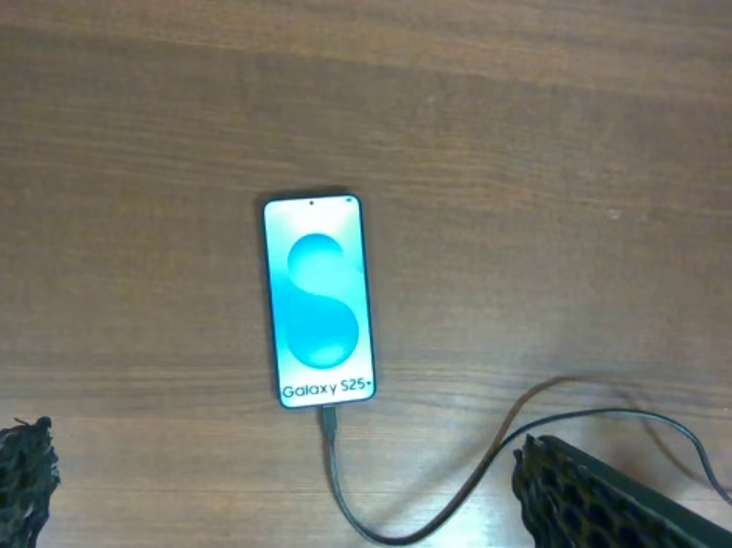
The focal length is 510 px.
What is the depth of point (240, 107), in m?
0.380
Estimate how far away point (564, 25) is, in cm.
41.2
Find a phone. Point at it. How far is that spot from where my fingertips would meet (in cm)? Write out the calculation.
Where the fingertips would meet: at (289, 458), depth ≈ 9.5 cm
Phone: at (313, 225), depth ≈ 38.0 cm
Ahead = object depth − fingertip depth = 38.0 − 9.5 = 28.5 cm
Right of the fingertips ≈ 1.5 cm
Down from the fingertips ≈ -7.5 cm
Straight-line distance = √(ahead² + right² + down²) = √(28.5² + 1.5² + (-7.5)²) = 29.5 cm
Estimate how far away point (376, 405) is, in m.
0.398
